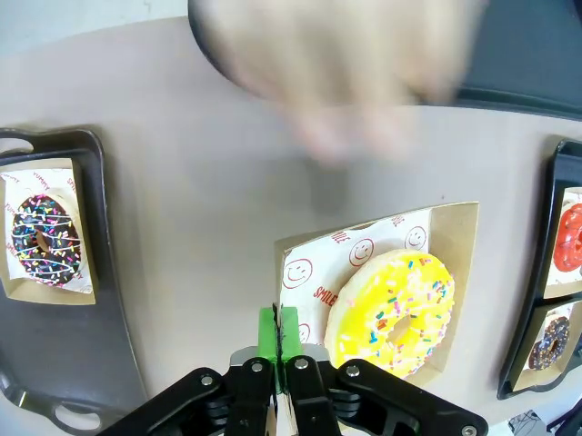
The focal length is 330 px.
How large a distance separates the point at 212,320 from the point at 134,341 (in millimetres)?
101

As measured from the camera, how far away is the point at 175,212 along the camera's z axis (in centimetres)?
30.5

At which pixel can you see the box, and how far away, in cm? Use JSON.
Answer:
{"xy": [451, 243], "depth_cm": 18.6}

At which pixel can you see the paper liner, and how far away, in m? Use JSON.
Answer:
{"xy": [314, 273], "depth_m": 0.153}

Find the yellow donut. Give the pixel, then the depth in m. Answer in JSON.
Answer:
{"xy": [393, 313], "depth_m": 0.166}

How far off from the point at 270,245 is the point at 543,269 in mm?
343

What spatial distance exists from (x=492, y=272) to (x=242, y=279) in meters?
0.302

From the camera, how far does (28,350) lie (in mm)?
325

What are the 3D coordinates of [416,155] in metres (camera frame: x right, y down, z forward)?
(0.133, -0.070, 0.311)

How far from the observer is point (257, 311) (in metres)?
0.336

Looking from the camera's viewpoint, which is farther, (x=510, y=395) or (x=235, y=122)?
(x=510, y=395)

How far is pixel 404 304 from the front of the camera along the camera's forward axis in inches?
6.57

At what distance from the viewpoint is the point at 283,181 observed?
12.10 inches

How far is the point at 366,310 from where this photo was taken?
15.7 centimetres

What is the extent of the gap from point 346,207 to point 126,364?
12.18 inches

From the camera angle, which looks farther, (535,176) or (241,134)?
(535,176)

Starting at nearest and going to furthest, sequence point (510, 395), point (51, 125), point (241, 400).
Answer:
point (241, 400) < point (51, 125) < point (510, 395)

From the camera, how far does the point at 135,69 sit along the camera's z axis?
27.0 centimetres

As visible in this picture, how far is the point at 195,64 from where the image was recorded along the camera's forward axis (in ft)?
0.903

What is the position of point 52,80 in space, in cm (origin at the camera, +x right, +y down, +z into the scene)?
(-24.4, -15.1, 26.1)
